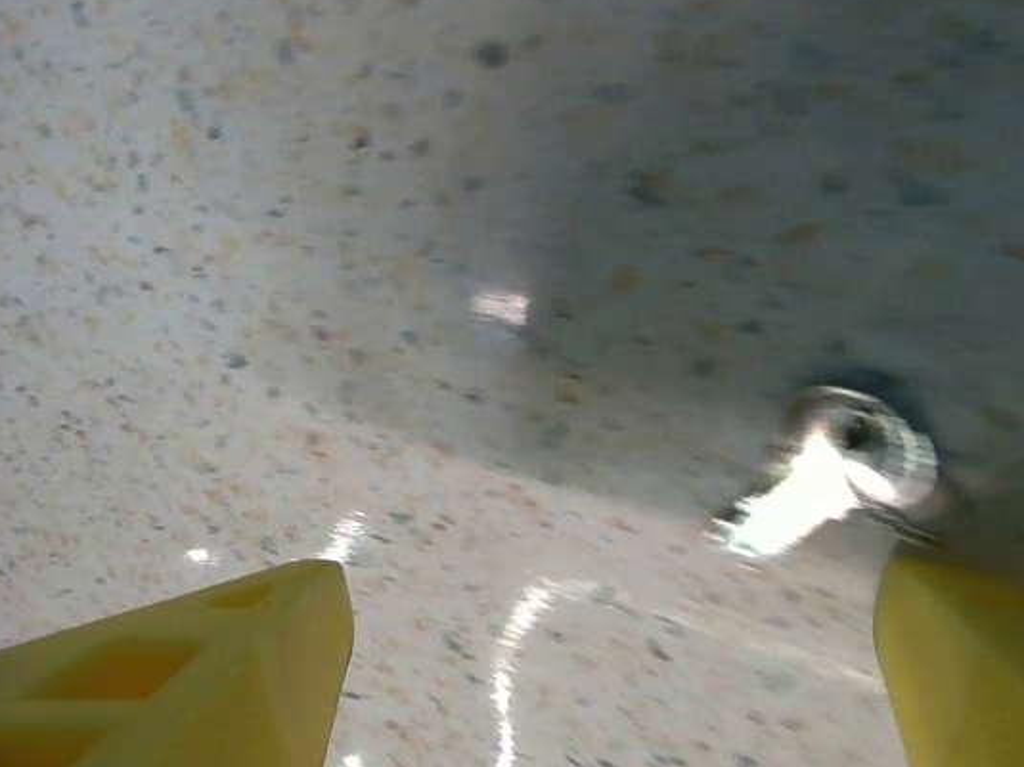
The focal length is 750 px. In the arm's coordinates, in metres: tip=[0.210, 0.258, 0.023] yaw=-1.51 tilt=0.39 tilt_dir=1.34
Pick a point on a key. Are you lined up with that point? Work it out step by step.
Key: pixel (827, 471)
Going straight down, the gripper lands at: (644, 536)
Error right in the picture: about 0.024 m
Error up in the picture: about 0.016 m
Picture right, in the arm's axes = (cos(yaw), sin(yaw)) = (cos(-1.51), sin(-1.51)) = (0.061, -0.998)
Picture up, in the arm's axes = (-sin(yaw), cos(yaw)) = (0.998, 0.061)
Move = error right * picture right + error up * picture up = 0.024 * (0.061, -0.998) + 0.016 * (0.998, 0.061) = (0.017, -0.023) m
Target = tip + move = (0.210, 0.258) + (0.017, -0.023) = (0.227, 0.235) m
Distance to move = sqrt(0.017^2 + (-0.023)^2) = 0.029 m
Lined up (within 0.02 m)? 0.029 >= 0.02, so no
